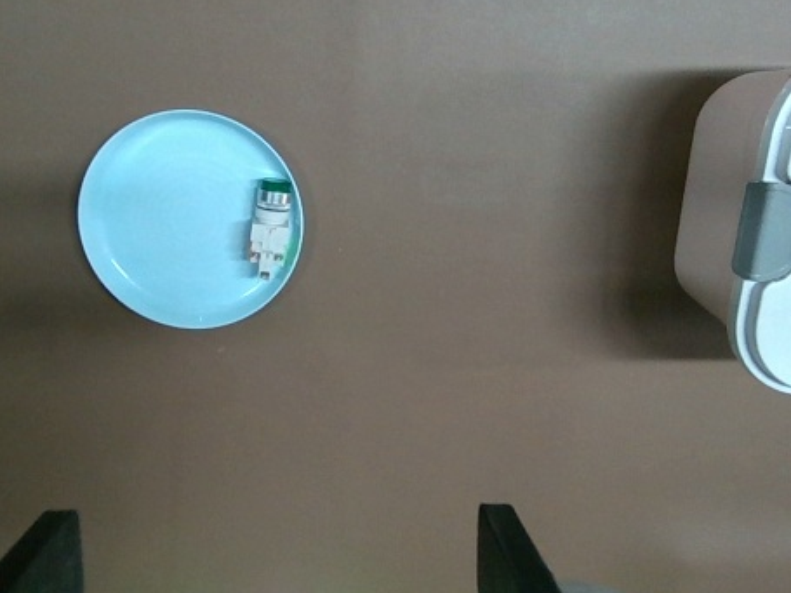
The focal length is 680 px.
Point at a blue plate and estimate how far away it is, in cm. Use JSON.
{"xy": [167, 190], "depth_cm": 56.1}
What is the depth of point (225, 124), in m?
0.542
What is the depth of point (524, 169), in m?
0.568
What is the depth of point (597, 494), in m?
0.662
